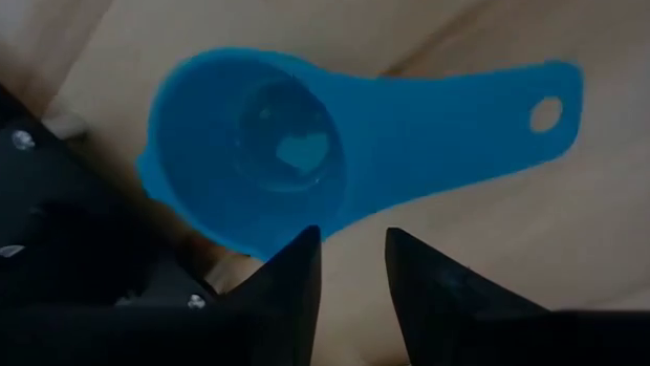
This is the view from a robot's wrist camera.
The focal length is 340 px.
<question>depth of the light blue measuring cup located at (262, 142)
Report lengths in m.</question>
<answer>0.140 metres</answer>
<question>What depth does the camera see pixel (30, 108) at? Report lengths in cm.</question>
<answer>17.5 centimetres</answer>
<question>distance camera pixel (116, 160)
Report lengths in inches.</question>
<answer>6.9 inches</answer>
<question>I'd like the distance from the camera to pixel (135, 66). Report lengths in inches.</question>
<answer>5.9 inches</answer>
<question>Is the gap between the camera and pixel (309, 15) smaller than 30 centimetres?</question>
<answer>yes</answer>
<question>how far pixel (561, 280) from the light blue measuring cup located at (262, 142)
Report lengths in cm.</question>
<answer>14.3 centimetres</answer>
